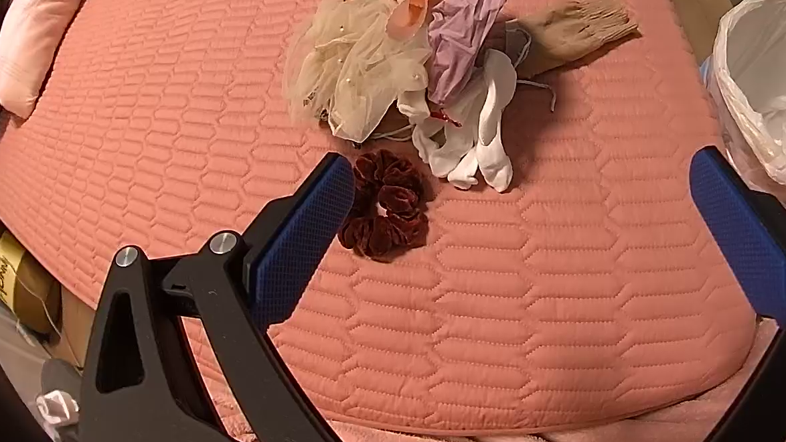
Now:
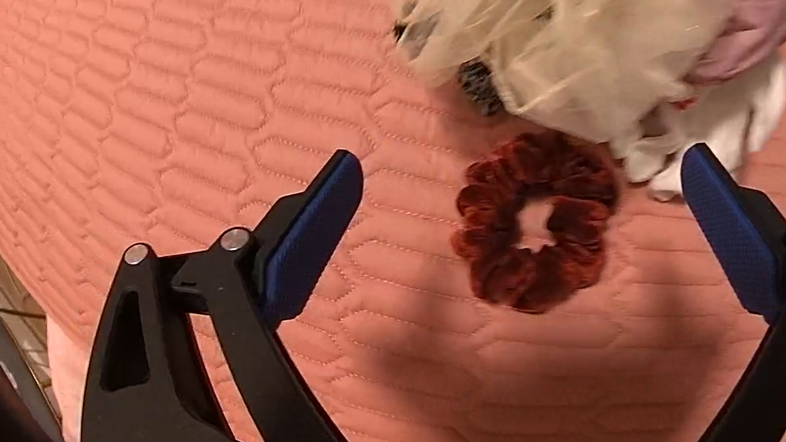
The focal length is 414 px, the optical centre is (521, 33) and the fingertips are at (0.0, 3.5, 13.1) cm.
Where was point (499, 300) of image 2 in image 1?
[361, 253]
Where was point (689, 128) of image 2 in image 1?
[463, 138]
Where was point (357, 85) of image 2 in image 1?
[293, 142]
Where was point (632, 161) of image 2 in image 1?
[434, 163]
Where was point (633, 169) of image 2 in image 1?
[436, 169]
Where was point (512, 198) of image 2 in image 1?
[361, 191]
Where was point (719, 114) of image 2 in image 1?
[470, 125]
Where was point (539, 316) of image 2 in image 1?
[387, 264]
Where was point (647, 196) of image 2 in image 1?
[453, 187]
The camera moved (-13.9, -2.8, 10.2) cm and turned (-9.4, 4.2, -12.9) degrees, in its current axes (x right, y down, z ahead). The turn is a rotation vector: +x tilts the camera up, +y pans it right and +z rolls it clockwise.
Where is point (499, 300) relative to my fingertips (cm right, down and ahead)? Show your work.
In image 1: (361, 253)
Lens distortion: too large to triangulate
Depth ≈ 13.9 cm
Right of the camera ≈ -0.9 cm
Down from the camera ≈ 10.6 cm
From the fingertips = (right, down, depth) − fingertips = (-0.9, 10.6, 13.9) − (0.0, 3.5, 13.1) = (-0.9, 7.1, 0.8) cm
Between the fingers? no
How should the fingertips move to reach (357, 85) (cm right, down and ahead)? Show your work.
In image 1: (293, 142)
Lens distortion: too large to triangulate
Depth ≈ 17.9 cm
Right of the camera ≈ -7.6 cm
Down from the camera ≈ 2.4 cm
From the fingertips = (right, down, depth) − fingertips = (-7.6, 2.4, 17.9) − (0.0, 3.5, 13.1) = (-7.6, -1.1, 4.8) cm
Between the fingers? no
